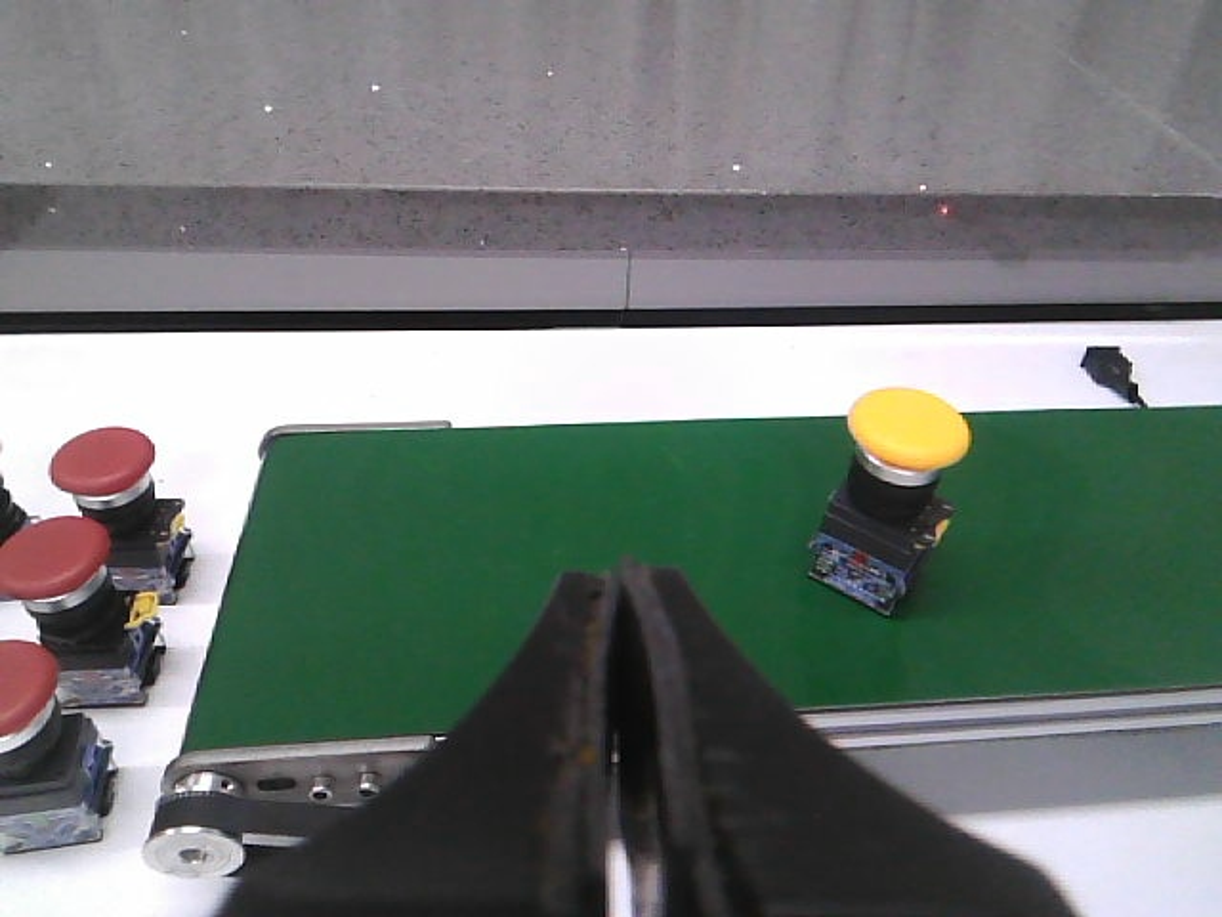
the yellow button distance from lens: 30.1 cm.
the yellow button width across: 3.8 cm.
distance the small black connector at (1104, 363) to the yellow button at (905, 428): 34.1 cm.
estimated depth of the small black connector at (1104, 363): 57.2 cm.
